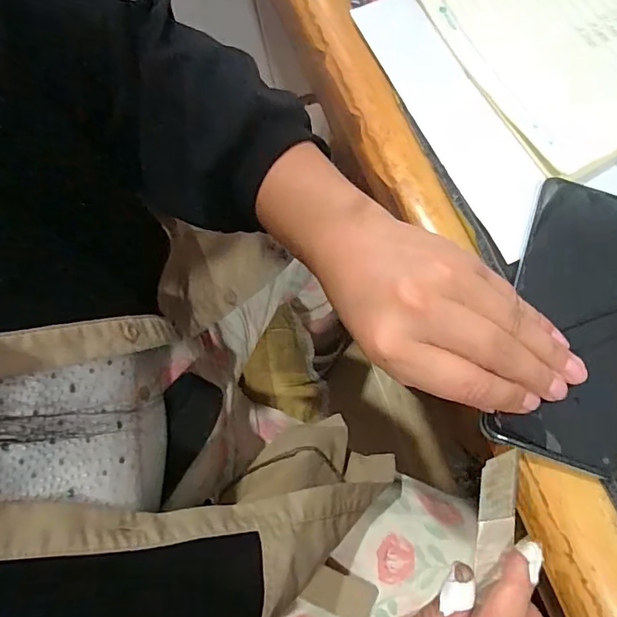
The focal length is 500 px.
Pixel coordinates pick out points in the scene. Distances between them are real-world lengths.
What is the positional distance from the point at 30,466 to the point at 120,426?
0.174 ft

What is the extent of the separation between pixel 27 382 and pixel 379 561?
0.343m

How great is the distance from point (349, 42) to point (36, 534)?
33.6 cm

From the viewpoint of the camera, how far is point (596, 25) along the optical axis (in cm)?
32.6

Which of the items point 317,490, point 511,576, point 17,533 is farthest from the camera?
point 317,490

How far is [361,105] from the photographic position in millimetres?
330

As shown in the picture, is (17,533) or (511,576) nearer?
(511,576)

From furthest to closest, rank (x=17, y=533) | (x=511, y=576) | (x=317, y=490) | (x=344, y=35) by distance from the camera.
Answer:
1. (x=317, y=490)
2. (x=344, y=35)
3. (x=17, y=533)
4. (x=511, y=576)

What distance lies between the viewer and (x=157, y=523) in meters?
0.306

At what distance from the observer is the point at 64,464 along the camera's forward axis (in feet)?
0.893

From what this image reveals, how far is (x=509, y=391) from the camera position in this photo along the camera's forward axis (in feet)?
0.752

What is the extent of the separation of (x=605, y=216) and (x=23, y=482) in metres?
0.336

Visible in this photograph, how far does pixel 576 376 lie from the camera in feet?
0.788

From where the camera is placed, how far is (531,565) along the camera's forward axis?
0.214m

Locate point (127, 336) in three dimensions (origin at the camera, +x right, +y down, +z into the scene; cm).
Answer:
(-10.3, 1.6, 31.5)

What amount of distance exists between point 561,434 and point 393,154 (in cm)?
19.3

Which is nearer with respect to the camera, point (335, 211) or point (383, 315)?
point (383, 315)

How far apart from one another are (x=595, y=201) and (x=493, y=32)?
0.142 metres

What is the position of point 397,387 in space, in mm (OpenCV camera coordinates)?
(195, 163, 1031)

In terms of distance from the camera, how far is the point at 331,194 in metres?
0.283

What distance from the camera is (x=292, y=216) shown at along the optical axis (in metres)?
0.281

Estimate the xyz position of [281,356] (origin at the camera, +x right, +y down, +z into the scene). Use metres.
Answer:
(-0.026, 0.056, 0.608)
